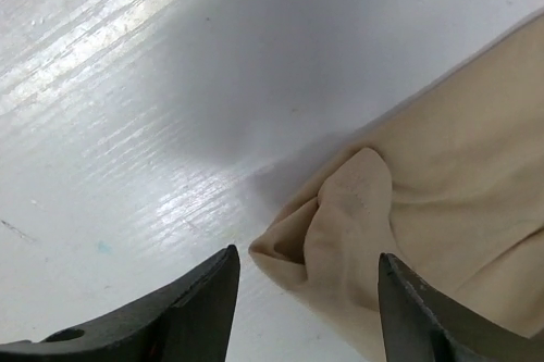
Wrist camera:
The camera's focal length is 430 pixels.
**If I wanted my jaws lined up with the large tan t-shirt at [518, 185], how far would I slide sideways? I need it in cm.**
right: 10.5

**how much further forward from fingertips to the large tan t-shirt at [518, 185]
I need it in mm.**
69

